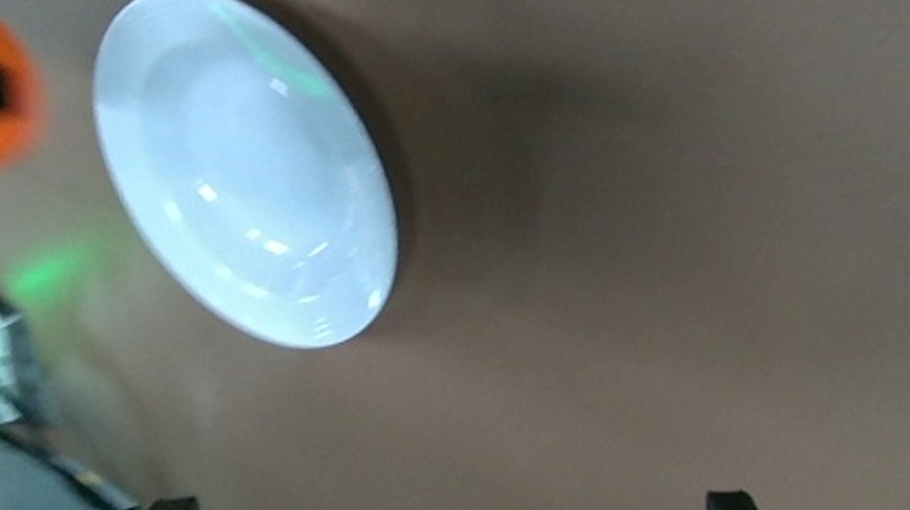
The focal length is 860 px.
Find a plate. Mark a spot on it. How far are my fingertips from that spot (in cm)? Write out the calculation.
Where the fingertips would meet: at (457, 506), depth ~ 16.4 cm
Plate: at (246, 168), depth ~ 51.0 cm
Forward = object depth - fingertip depth = 51.0 - 16.4 = 34.6 cm
Right of the fingertips ~ -14.9 cm
Down from the fingertips ~ -7.6 cm
Straight-line distance = sqrt(forward**2 + right**2 + down**2) = sqrt(34.6**2 + (-14.9)**2 + (-7.6)**2) = 38.4 cm
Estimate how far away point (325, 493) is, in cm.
65.0
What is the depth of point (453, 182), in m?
0.443
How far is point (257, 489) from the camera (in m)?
0.704
